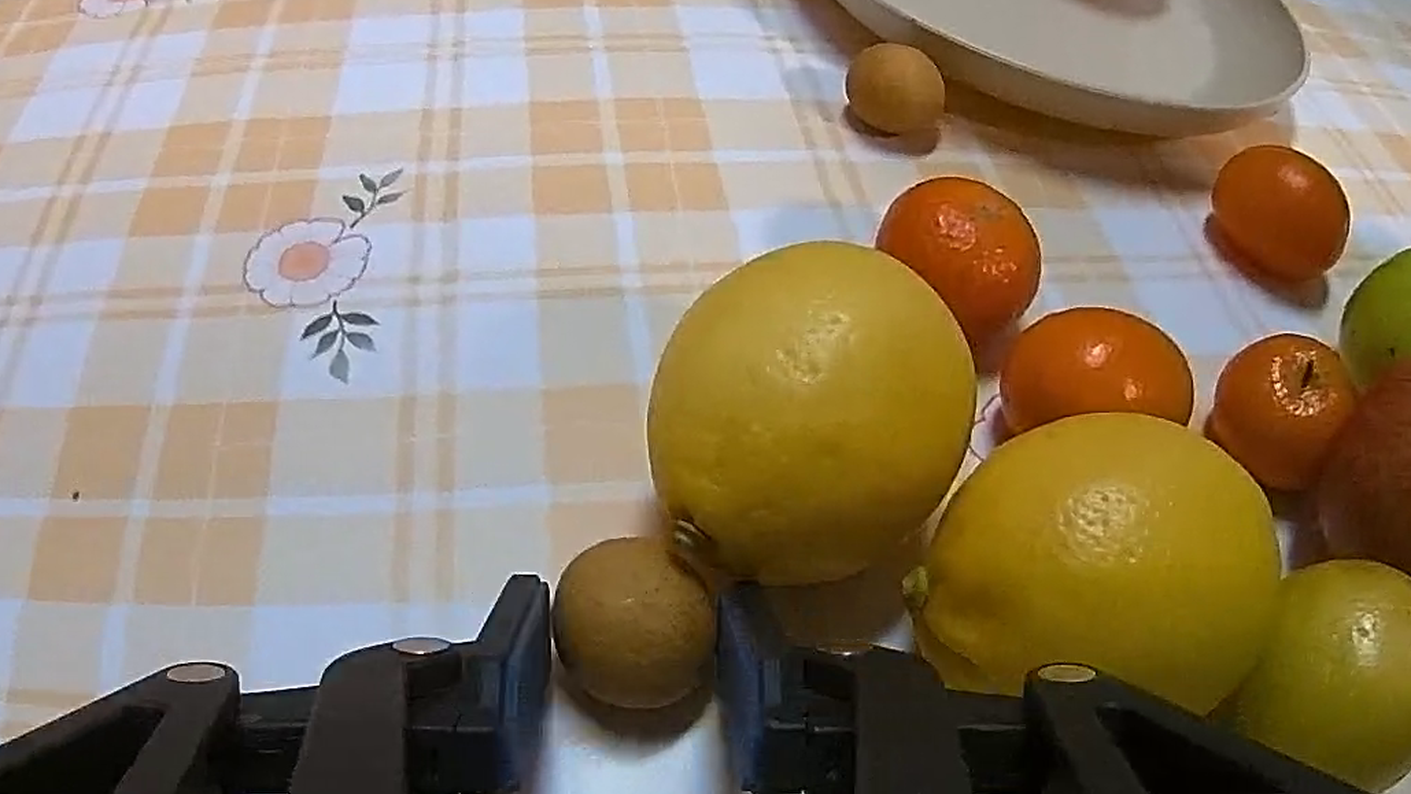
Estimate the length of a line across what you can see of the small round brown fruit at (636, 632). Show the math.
Actual span ≈ 2.8 cm
Endpoints: (636, 536), (636, 712)
Span in the image = 712 − 536 = 176 px
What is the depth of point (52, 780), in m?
0.08
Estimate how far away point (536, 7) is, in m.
0.32
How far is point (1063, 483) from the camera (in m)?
0.14
